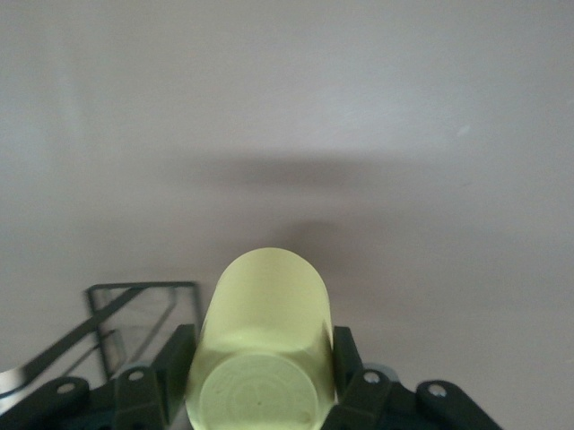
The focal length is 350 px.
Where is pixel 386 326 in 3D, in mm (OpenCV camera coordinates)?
(103, 117, 367)

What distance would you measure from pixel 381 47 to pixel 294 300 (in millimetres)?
264

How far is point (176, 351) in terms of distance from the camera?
13.1cm

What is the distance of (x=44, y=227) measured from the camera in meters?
0.388

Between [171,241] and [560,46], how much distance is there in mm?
406

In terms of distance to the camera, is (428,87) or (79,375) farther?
(79,375)

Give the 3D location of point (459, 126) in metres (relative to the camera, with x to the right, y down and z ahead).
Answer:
(0.157, -0.083, 0.318)

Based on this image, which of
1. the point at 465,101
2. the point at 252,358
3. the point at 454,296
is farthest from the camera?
the point at 454,296

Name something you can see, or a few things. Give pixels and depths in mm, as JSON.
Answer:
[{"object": "rack", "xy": [134, 309], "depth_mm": 396}, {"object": "yellow cup", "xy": [265, 340], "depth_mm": 120}]

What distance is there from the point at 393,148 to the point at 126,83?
271mm

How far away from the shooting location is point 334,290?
36.5cm

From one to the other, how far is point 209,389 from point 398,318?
28.7 cm

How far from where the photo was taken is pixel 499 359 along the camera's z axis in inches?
14.18

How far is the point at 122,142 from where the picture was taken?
357 millimetres

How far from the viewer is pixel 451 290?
1.151 feet

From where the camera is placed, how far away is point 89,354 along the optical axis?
0.416 meters

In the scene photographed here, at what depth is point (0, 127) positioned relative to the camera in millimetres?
368

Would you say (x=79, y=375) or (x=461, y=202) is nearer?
(x=461, y=202)
